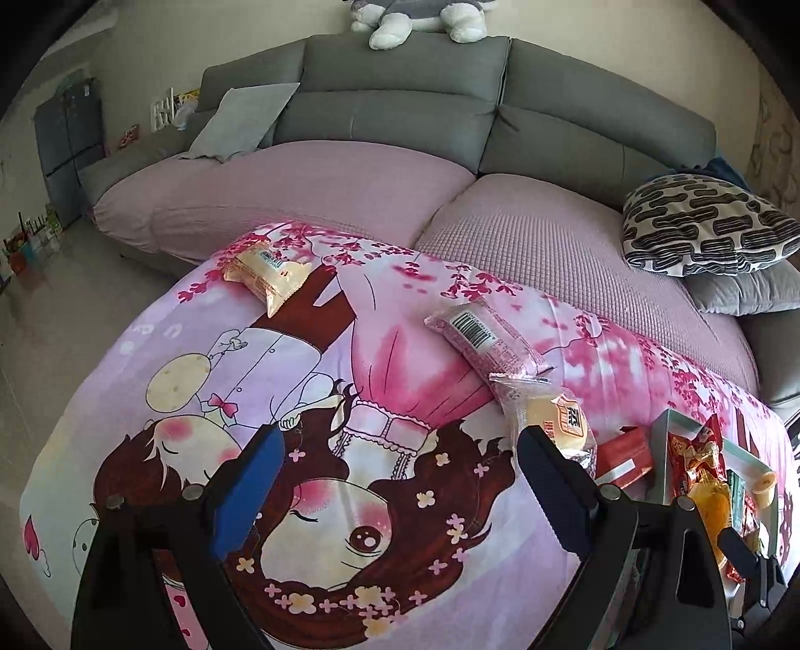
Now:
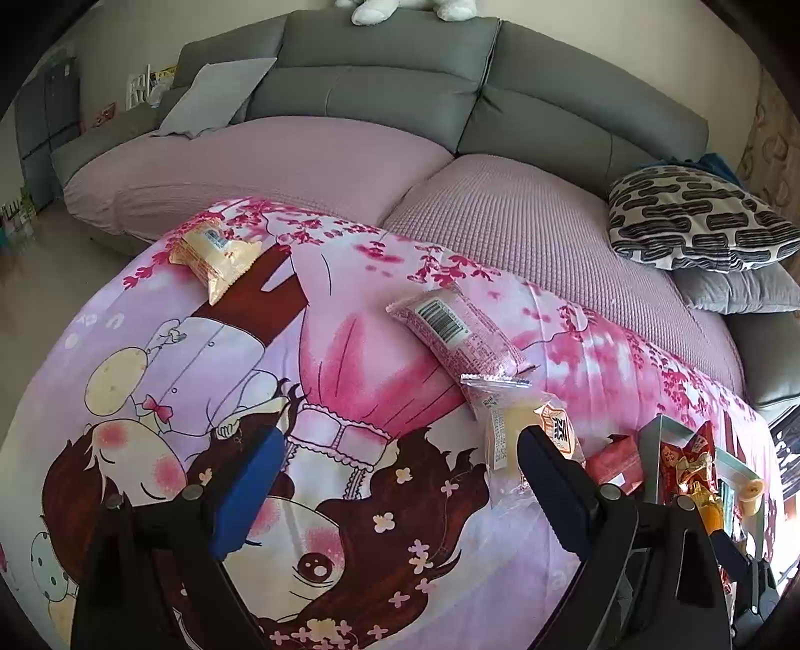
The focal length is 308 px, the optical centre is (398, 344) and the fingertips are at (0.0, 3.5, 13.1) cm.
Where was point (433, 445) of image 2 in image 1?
[467, 434]
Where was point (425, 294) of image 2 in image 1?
[457, 307]
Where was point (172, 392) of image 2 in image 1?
[237, 391]
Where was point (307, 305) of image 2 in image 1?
[355, 318]
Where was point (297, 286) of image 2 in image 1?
[345, 301]
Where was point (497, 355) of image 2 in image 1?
[520, 358]
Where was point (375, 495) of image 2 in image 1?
[418, 476]
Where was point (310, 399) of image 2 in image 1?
[362, 396]
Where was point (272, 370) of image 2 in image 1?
[329, 372]
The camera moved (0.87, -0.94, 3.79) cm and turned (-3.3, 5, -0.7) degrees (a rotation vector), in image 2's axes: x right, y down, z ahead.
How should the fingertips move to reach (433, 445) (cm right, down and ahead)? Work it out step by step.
Match in image 1: (467, 434)
Lens distortion: small
With the camera's turn undone = (467, 434) rotated by (3.3, -5, 0.7) degrees = (437, 414)
Parallax in y = 414 − 445 = -31 px
Pixels from centre = 414 − 344 = 70 px
Depth = (focal length × move down − pixels from centre × move ahead) / parallax = (308 × (-0.94) − 70 × 3.79) / (-31) = (-289.52 − 265.3) / (-31) = -554.82 / (-31) = 17.9 cm
Right of the camera ≈ 2.1 cm
Down from the camera ≈ 6.1 cm
Offset = (right, down, depth) − fingertips = (2.1, 6.1, 17.9) − (0.0, 3.5, 13.1) = (2.1, 2.6, 4.8) cm
Is that point where the fingertips would close? no
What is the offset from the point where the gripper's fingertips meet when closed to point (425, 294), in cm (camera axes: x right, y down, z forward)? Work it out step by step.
Match in image 1: (457, 307)
Lens distortion: small
With the camera's turn undone = (457, 307) rotated by (3.3, -5, 0.7) degrees = (430, 290)
Parallax in x = 430 − 425 = 5 px, too small to triangulate
Depth by eye ≈ 22.9 cm
Right of the camera = (x − centre x) × depth / focal length = (425 − 398) × 22.9 / 308 = 2.0 cm
Down from the camera = (y − centre y) × depth / focal length = (294 − 344) × 22.9 / 308 = -3.7 cm
Offset = (right, down, depth) − fingertips = (2.0, -3.7, 22.9) − (0.0, 3.5, 13.1) = (2.0, -7.2, 9.8) cm
Is that point where the fingertips would close? no
